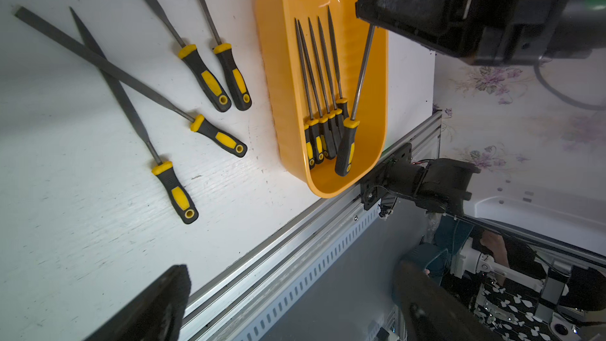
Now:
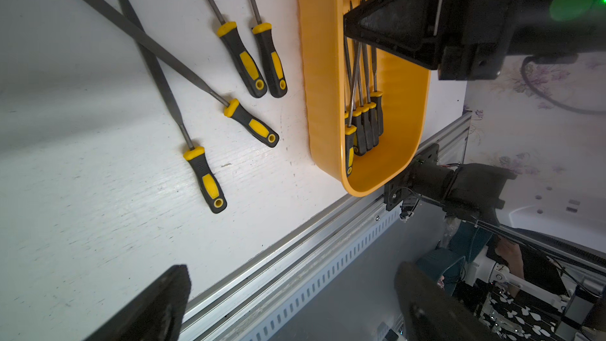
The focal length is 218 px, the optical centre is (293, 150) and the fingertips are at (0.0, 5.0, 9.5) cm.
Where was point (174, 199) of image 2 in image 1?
[145, 213]
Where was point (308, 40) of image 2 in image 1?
[268, 56]
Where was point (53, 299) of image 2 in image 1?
[24, 319]
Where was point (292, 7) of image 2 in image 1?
[252, 27]
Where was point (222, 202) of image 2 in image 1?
[193, 213]
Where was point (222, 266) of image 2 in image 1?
[199, 275]
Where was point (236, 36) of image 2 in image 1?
[197, 57]
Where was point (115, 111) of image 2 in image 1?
[81, 133]
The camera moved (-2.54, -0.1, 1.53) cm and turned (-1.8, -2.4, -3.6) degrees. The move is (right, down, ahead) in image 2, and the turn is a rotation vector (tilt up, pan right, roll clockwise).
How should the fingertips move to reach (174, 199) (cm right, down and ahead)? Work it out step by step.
Match in image 1: (145, 213)
Lens distortion: small
Corrected for the turn = (145, 213) rotated by (1.8, 2.4, 3.6) degrees = (156, 195)
Shift in x = 156 - 174 = -18 px
Pixels from centre = 156 - 293 = -137 px
Depth = (focal length · move right - pixels from centre · move ahead) / shift = (218 · (-2.54) - (-137) · 1.53) / (-18) = (-553.72 - (-209.61)) / (-18) = -344.11 / (-18) = 19.1 cm
Right of the camera ≈ -10.5 cm
Down from the camera ≈ 4.0 cm
From the fingertips = (right, down, depth) - fingertips = (-10.5, 4.0, 19.1) - (0.0, 5.0, 9.5) = (-10.5, -1.0, 9.6) cm
Between the fingers? no
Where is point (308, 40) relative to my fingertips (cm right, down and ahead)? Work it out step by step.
Match in image 1: (268, 56)
Lens distortion: small
Corrected for the turn = (268, 56) rotated by (1.8, 2.4, 3.6) degrees = (283, 47)
Shift in x = 283 - 308 = -25 px
Pixels from centre = 283 - 293 = -10 px
Depth = (focal length · move right - pixels from centre · move ahead) / shift = (218 · (-2.54) - (-10) · 1.53) / (-25) = (-553.72 - (-15.3)) / (-25) = -538.42 / (-25) = 21.5 cm
Right of the camera ≈ 1.5 cm
Down from the camera ≈ -10.3 cm
From the fingertips = (right, down, depth) - fingertips = (1.5, -10.3, 21.5) - (0.0, 5.0, 9.5) = (1.5, -15.3, 12.0) cm
Between the fingers? no
